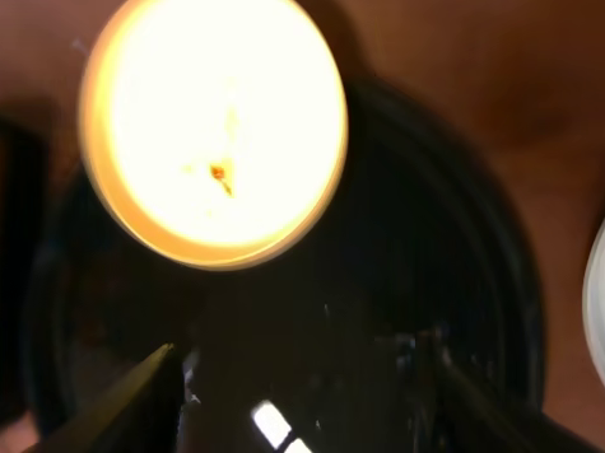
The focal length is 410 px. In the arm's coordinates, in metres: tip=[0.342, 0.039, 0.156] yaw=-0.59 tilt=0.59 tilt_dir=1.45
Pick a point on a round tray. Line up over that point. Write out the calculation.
Round tray: at (410, 262)
Spot straight below the gripper: (369, 302)
Error right in the image ≈ 0.025 m
Error up in the image ≈ 0.025 m
Image right, in the arm's axes = (cos(yaw), sin(yaw)) = (cos(-0.59), sin(-0.59)) = (0.831, -0.556)
Image up, in the arm's axes = (-sin(yaw), cos(yaw)) = (0.556, 0.831)
Move = error right · image right + error up · image up = 0.025 · (0.831, -0.556) + 0.025 · (0.556, 0.831) = (0.035, 0.007) m
New position = tip + move = (0.342, 0.039) + (0.035, 0.007) = (0.377, 0.046) m
Length of the move = √(0.035² + 0.007²) = 0.036 m
Lined up before moving (within 0.02 m)? 0.036 ≥ 0.02, so no
